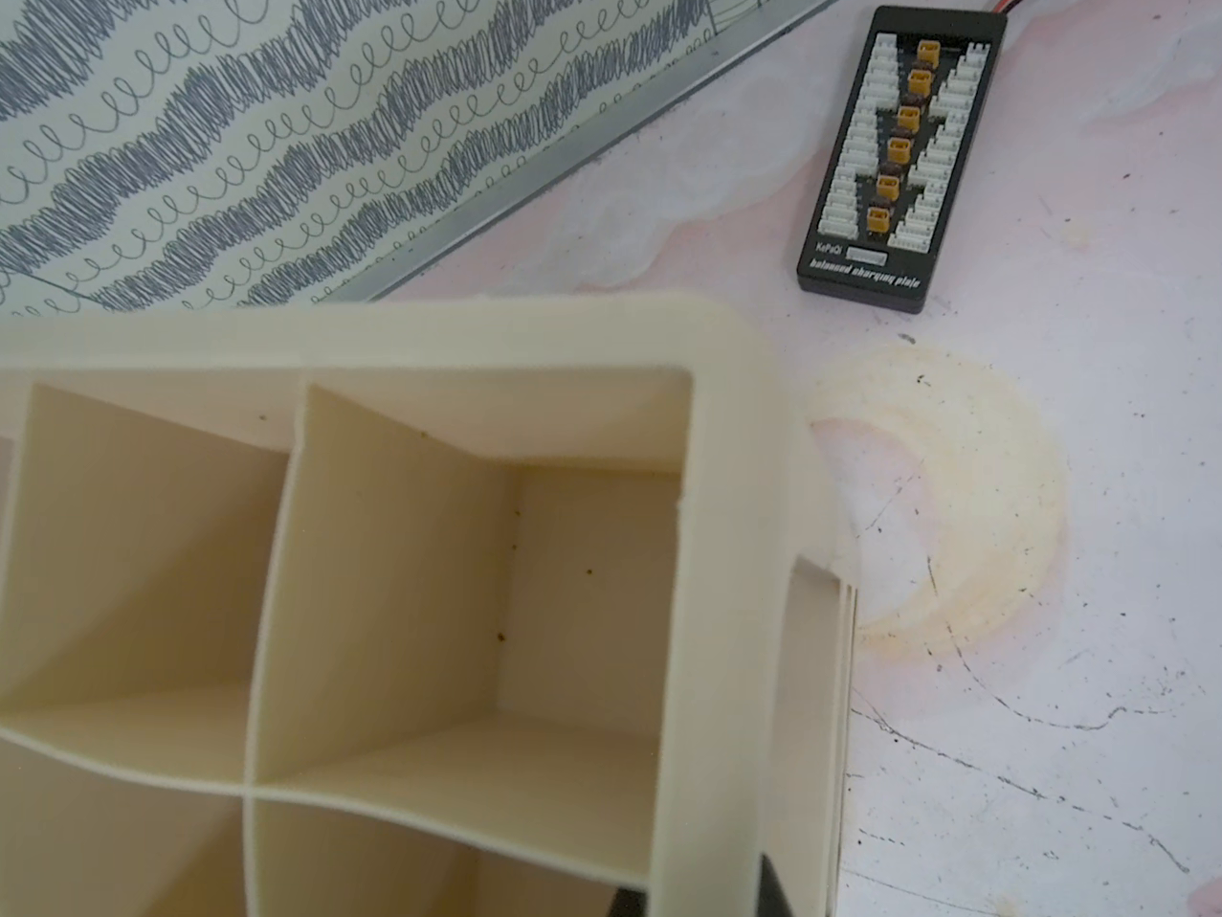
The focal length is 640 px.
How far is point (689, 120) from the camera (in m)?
0.387
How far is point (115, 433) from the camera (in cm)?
12.3
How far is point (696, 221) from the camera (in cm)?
37.9
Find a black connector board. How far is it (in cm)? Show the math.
Pixel: (929, 50)
Edges: (839, 132), (962, 169)
Apparent size = sqrt((962 - 839)^2 + (169 - 132)^2) = 128 px
Physical size: about 6.6 cm
Depth = focal length * physical size / apparent size = 640 * 6.6 / 128 = 33.0 cm
